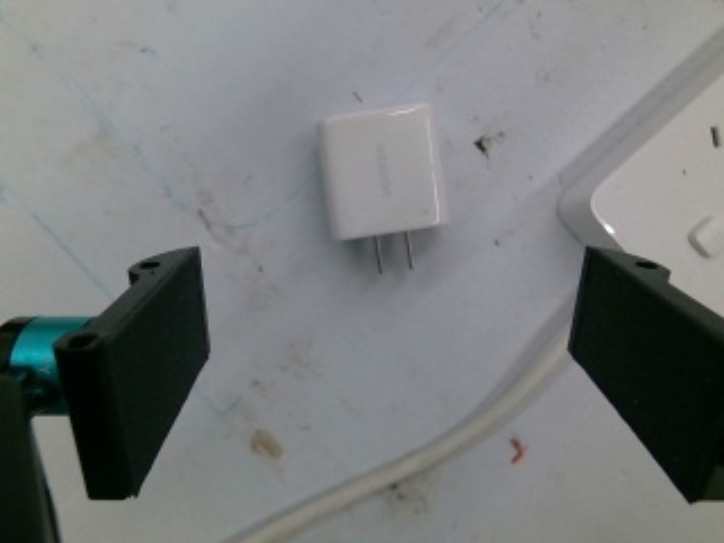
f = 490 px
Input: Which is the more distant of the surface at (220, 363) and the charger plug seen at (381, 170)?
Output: the surface at (220, 363)
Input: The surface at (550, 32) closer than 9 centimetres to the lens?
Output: no
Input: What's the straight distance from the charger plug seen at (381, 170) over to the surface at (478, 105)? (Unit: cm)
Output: 6.2 centimetres
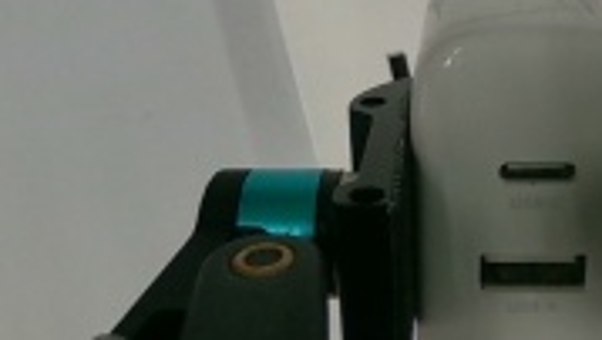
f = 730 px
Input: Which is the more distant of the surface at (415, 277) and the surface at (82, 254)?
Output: the surface at (82, 254)
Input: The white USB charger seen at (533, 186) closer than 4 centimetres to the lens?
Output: no
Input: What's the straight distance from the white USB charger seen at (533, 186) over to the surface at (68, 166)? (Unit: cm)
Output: 19.3 centimetres
